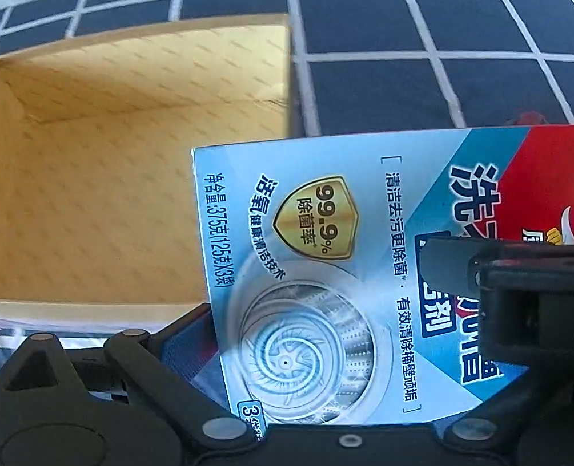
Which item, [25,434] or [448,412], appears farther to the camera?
[448,412]

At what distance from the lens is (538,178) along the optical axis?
5.45 inches

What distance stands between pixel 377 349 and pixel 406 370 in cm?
1.3

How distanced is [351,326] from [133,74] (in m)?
0.335

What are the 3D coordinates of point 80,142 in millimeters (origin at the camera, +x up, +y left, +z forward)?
(92, 224, 411)

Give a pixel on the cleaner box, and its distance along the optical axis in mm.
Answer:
[397, 260], 137 mm

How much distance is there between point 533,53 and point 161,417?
0.571 meters

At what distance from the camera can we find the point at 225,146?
0.133 metres

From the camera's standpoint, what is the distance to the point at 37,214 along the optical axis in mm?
382

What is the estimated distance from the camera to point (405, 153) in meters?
0.135

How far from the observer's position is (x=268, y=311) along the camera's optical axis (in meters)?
0.136

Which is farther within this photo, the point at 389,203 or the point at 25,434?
the point at 389,203

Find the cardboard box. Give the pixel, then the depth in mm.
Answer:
(111, 169), 396 mm

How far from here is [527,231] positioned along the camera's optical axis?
13.9cm

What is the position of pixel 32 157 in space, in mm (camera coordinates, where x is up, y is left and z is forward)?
(77, 285, 407)

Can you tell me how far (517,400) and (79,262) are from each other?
376 millimetres

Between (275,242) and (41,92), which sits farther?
(41,92)

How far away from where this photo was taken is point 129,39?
326mm

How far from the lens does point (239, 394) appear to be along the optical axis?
13.7 cm
